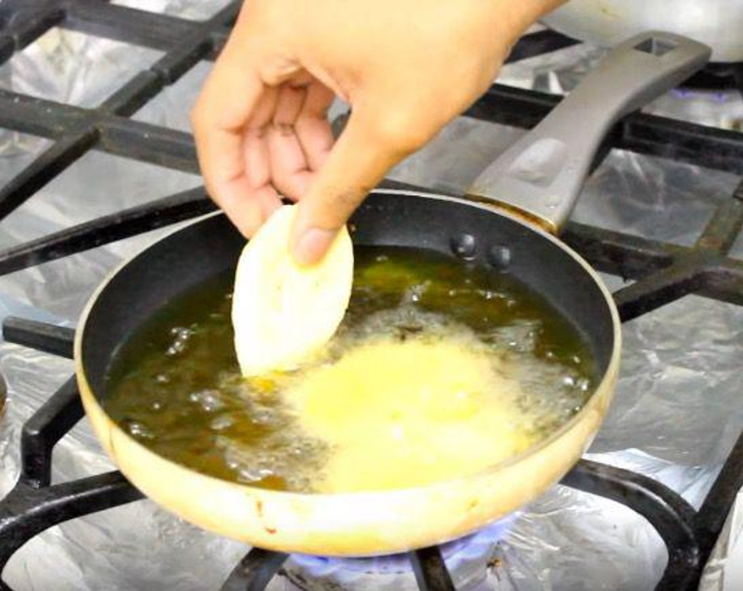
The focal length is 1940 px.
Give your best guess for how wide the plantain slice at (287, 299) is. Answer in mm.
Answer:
46 mm
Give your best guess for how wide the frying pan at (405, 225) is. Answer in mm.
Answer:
179 mm
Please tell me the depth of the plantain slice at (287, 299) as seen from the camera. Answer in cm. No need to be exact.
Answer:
79 cm
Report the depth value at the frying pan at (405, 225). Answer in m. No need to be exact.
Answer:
0.87 m
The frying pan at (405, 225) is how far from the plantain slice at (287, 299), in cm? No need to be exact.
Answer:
11 cm
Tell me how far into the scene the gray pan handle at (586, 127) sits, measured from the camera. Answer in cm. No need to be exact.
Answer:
90 cm
